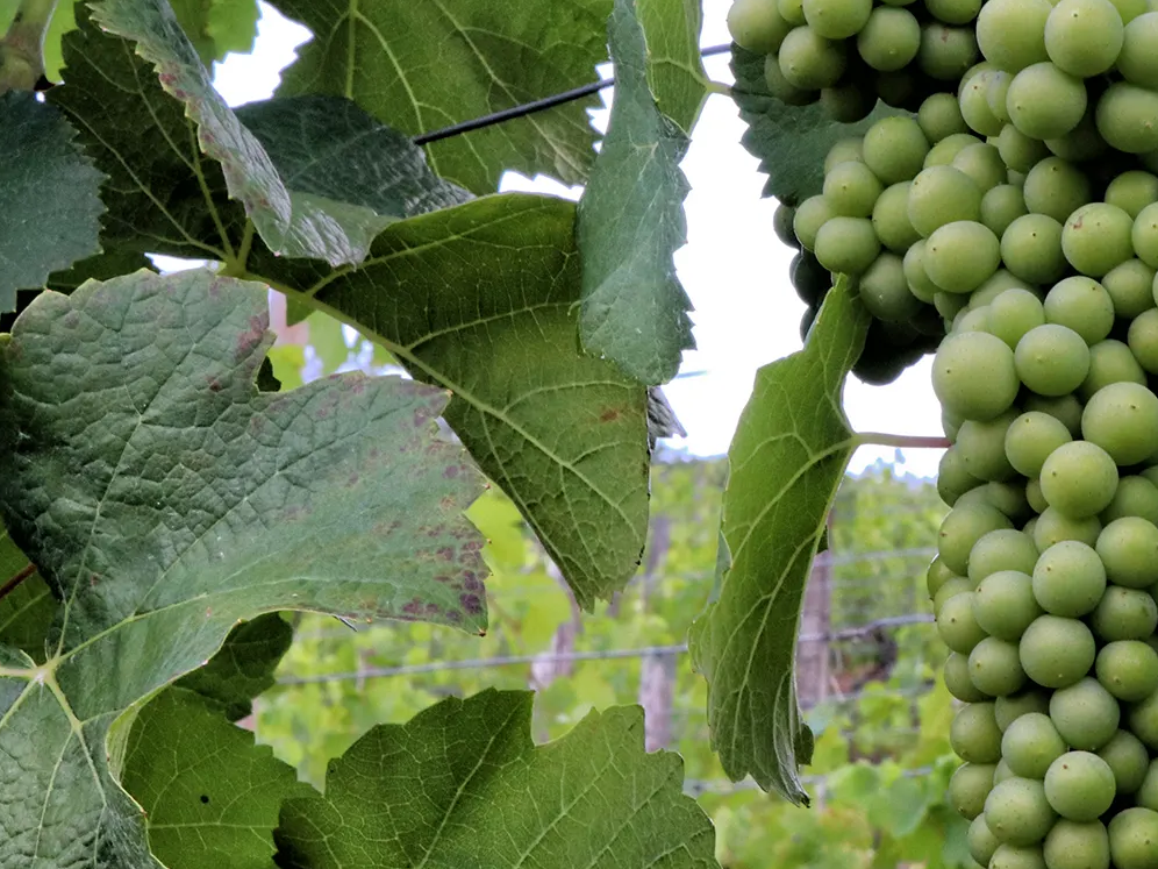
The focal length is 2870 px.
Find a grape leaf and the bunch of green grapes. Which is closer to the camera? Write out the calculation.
Grape leaf: at (777, 549), depth ~ 47.0 cm
Bunch of green grapes: at (1121, 349), depth ~ 41.4 cm
Comparison: 41.4 < 47.0
Closer: bunch of green grapes
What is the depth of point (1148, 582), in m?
0.401
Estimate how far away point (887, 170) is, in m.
0.449
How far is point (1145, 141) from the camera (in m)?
0.418
